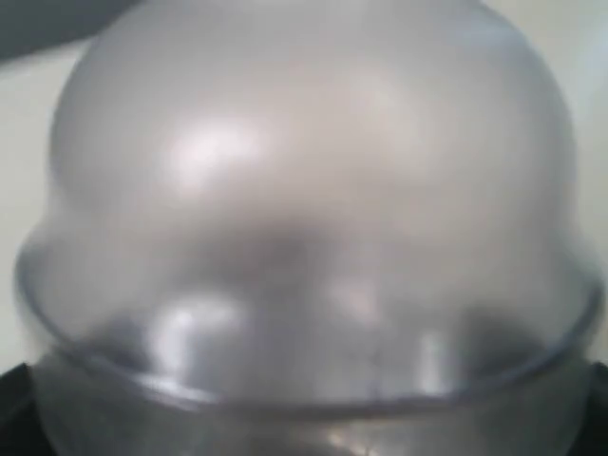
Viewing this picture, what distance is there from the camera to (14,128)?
51.7cm

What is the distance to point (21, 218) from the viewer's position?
1.394 ft

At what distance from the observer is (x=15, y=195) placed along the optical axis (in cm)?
44.1

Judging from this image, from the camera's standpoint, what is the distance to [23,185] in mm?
450

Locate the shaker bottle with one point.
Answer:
[304,218]
